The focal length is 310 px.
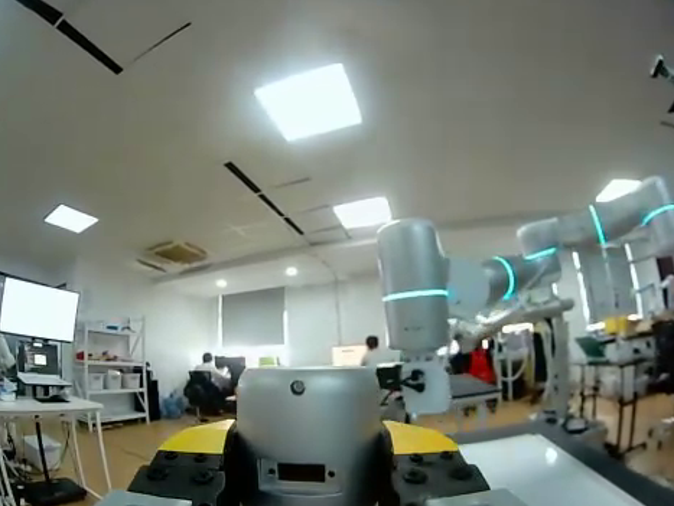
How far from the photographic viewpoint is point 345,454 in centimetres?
7.3

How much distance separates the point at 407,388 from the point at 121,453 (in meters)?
3.350

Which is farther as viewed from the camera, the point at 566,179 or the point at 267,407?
the point at 566,179

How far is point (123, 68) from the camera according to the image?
1.294 meters

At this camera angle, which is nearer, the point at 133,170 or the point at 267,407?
the point at 267,407

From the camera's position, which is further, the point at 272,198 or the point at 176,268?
the point at 176,268

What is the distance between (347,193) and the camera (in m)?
3.222

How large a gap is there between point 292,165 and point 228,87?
1029mm

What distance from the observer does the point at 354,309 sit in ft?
16.526

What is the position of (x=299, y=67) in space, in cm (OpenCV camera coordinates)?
(-20.9, -118.6, 166.2)

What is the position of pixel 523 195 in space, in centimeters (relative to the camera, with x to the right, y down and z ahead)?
(231.5, -78.7, 326.6)

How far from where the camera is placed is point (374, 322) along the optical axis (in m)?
4.913

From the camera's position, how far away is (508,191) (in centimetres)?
321.2

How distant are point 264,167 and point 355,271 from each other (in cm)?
300.9

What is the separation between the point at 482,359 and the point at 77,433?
18.231 ft

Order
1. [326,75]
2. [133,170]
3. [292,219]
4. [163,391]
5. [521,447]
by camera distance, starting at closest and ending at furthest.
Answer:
1. [521,447]
2. [326,75]
3. [133,170]
4. [292,219]
5. [163,391]

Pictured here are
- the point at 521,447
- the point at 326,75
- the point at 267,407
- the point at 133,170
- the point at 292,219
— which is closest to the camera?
the point at 267,407

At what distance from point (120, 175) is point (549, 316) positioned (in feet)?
12.036

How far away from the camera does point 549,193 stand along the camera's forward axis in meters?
3.183

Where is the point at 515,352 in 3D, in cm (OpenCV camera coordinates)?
(267.6, 136.4, 378.1)

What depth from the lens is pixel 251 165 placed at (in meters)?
2.563

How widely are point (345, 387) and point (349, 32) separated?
75.22 inches

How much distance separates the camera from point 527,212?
3709 millimetres
